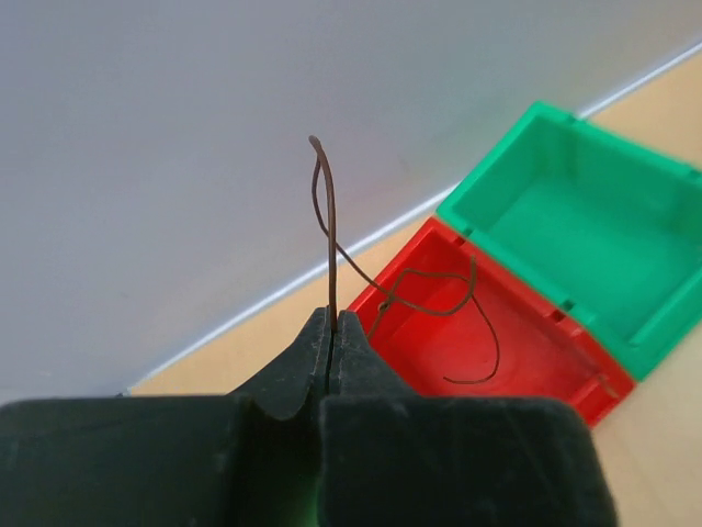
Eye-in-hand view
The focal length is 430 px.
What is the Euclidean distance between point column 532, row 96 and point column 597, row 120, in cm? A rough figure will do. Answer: Roughly 7cm in a straight line.
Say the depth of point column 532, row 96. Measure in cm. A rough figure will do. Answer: Depth: 37cm.
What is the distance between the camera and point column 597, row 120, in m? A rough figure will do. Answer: I'd say 0.39m.
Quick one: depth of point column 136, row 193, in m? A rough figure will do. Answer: It's 0.33m away.
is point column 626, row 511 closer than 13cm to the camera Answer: No
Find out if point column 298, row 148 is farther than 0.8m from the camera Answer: No
